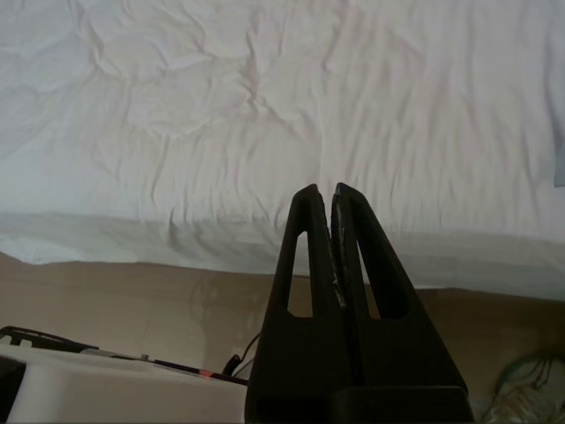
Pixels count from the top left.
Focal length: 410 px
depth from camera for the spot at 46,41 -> Maybe 108.0cm.
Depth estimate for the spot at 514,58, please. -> It's roughly 49.4cm from the lens.
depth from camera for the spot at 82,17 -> That's 104.4cm.
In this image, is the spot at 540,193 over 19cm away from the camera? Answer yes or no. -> yes
